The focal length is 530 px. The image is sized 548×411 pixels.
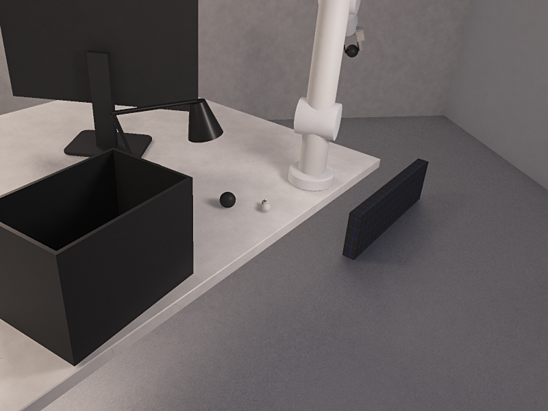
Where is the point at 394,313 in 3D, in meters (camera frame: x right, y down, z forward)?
(0.541, 0.485, 2.382)

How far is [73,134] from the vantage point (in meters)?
1.61

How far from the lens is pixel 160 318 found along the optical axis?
3.206ft

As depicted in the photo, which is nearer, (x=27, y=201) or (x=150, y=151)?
(x=27, y=201)

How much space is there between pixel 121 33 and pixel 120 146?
320 mm

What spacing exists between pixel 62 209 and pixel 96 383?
3.878 ft

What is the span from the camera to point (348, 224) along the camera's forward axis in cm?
264.0

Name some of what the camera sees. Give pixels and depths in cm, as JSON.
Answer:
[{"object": "monitor", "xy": [103, 59], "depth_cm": 139.9}, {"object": "ball", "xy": [227, 199], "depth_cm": 127.9}]

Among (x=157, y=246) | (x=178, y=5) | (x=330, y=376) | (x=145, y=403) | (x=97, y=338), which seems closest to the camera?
(x=97, y=338)

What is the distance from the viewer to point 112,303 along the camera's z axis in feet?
2.89

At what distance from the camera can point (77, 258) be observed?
777 millimetres

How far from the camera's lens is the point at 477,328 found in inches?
91.95

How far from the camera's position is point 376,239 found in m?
2.89

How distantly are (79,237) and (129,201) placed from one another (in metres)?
0.12

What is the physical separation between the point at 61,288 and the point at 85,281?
4.5 centimetres

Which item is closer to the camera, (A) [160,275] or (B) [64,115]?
(A) [160,275]

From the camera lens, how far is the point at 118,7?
1356 mm

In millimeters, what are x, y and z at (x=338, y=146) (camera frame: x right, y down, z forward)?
(202, -185, 1673)
